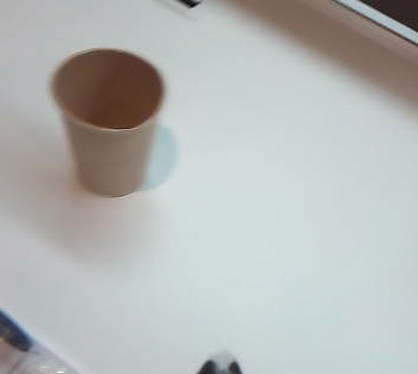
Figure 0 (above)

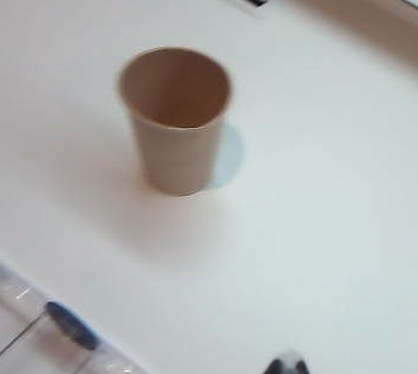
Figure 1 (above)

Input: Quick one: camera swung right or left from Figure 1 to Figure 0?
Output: Right.
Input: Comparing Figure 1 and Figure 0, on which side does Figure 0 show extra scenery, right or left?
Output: Right.
